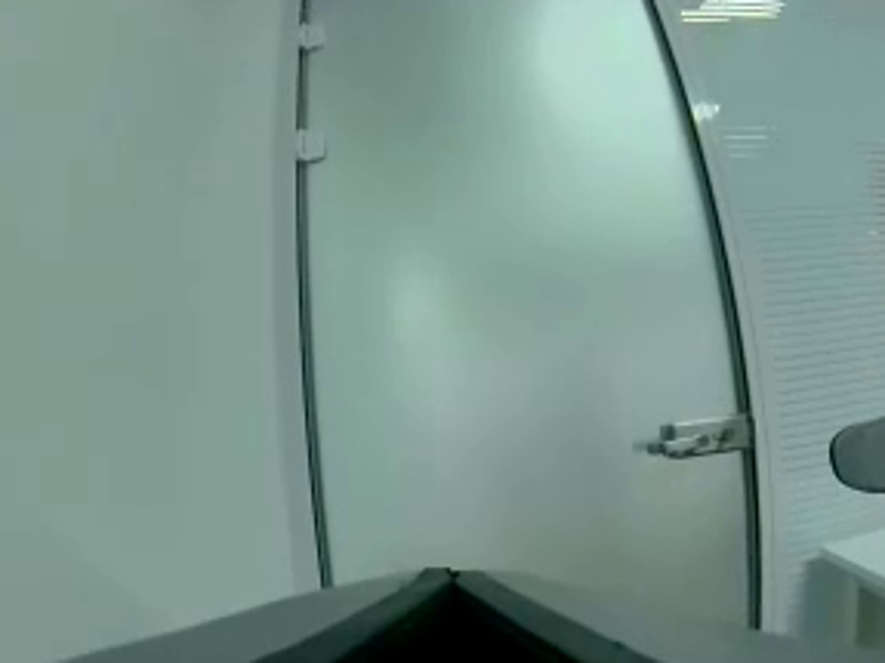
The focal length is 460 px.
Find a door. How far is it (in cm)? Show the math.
Location: (498, 279)
Edge pixels: (303, 277), (719, 261)
Span in pixels = √((719 − 303)² + (277 − 261)²) = 416 px
Real span ≈ 86.1 cm
Depth = focal length × real span / span in pixels = 460 × 86.1 / 416 = 95.2 cm
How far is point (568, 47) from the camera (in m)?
0.945
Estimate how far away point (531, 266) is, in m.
0.897
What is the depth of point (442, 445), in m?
0.880
